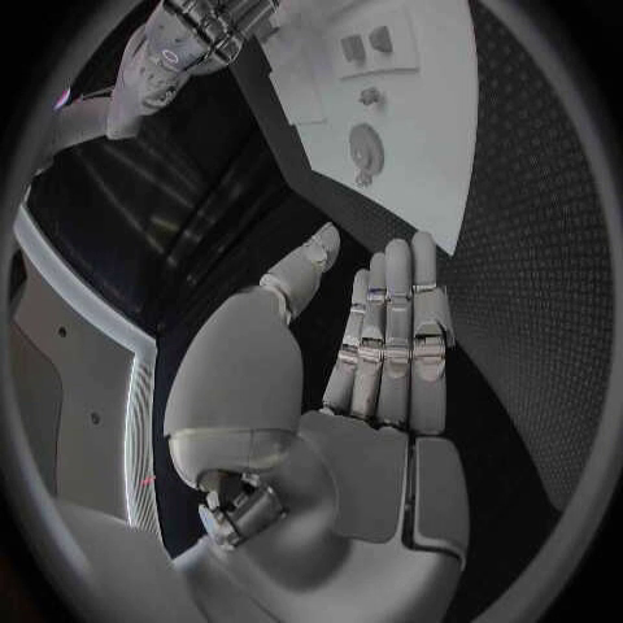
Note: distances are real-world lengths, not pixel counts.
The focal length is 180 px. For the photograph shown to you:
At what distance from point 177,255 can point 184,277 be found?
0.19 meters

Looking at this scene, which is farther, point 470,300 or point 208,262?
point 208,262

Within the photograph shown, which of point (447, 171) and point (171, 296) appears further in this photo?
point (171, 296)

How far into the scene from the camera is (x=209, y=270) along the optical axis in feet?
4.50

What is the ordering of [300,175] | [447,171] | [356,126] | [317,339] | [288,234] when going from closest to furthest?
1. [447,171]
2. [356,126]
3. [300,175]
4. [317,339]
5. [288,234]

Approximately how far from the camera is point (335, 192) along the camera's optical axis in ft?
1.20

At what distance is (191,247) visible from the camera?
46.17 inches

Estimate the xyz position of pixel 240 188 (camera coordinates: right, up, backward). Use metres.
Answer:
(-0.528, 0.713, -1.099)

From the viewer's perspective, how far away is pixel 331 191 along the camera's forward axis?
376 millimetres

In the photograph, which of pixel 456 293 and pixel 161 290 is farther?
pixel 161 290

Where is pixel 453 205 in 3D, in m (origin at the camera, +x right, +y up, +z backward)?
(0.147, 0.089, -0.138)

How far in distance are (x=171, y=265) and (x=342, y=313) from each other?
139.1 cm

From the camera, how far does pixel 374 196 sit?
0.25 metres

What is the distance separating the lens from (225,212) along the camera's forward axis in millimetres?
1152

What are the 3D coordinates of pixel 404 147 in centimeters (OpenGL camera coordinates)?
(9.9, 14.4, -14.6)

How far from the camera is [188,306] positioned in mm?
1360

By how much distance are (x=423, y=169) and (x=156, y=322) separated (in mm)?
2070

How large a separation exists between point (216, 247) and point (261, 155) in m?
0.68

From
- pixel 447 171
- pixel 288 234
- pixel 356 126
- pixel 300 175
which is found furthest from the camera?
pixel 288 234

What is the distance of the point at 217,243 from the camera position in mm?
1270

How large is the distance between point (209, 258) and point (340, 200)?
52.67 inches

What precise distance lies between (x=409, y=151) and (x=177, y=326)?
1.83 meters

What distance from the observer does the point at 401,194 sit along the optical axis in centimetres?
19.9
